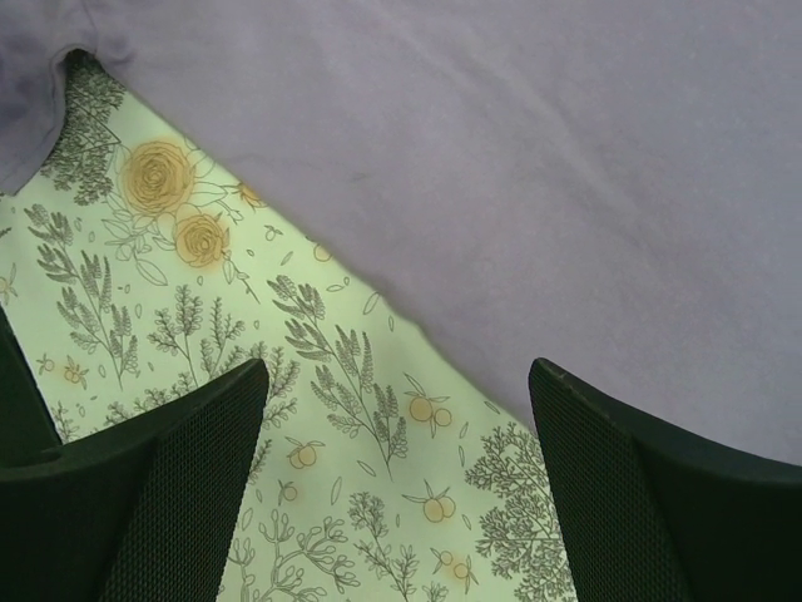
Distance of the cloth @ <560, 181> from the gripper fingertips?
Roughly 134 millimeters.
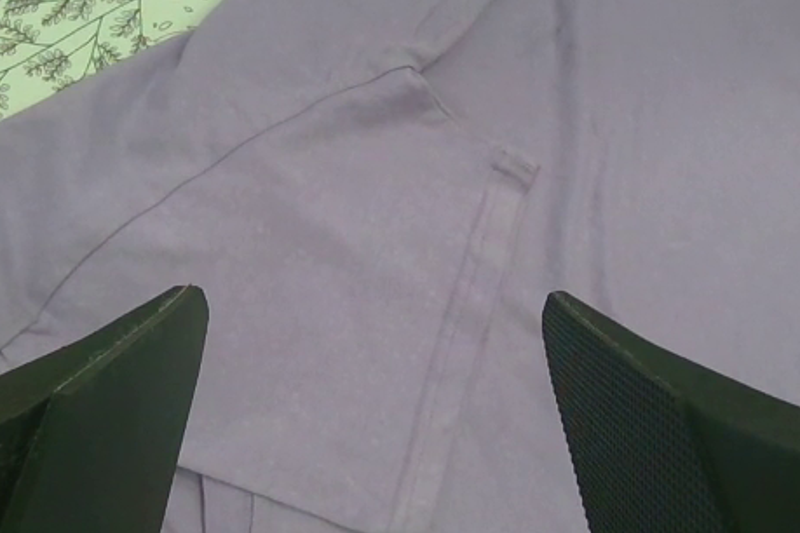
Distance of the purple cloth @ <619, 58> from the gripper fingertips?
Roughly 294 millimeters.
